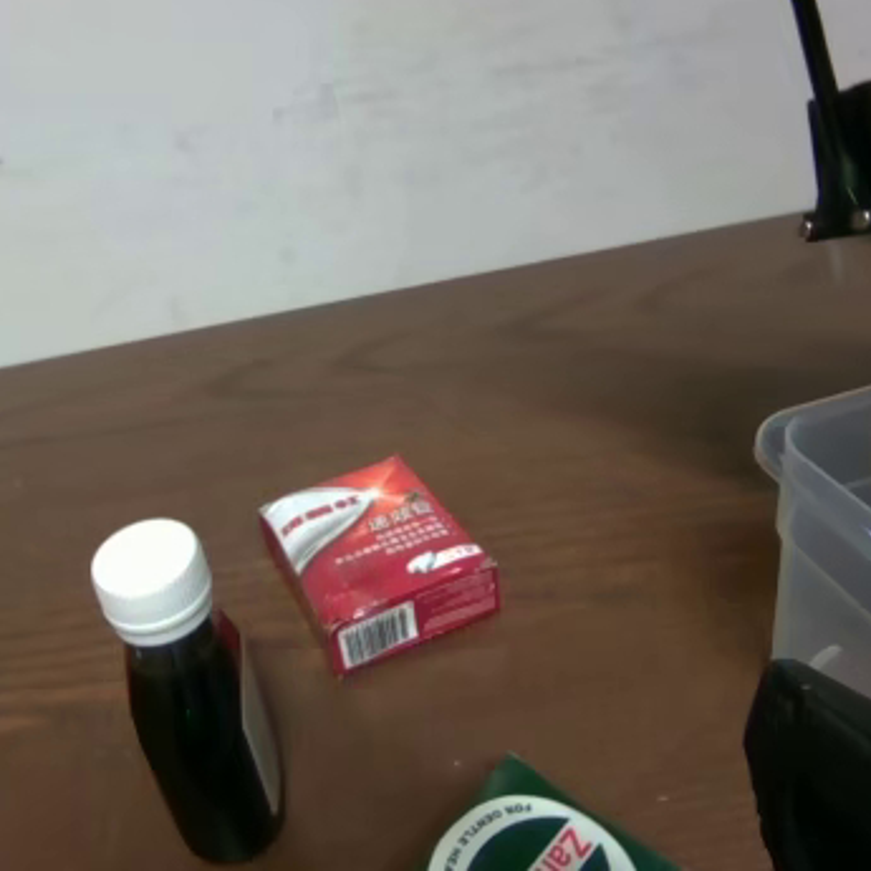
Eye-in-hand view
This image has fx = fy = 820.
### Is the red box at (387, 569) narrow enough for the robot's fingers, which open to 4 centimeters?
No

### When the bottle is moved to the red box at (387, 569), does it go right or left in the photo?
Right

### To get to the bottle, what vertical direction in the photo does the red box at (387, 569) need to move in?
Down

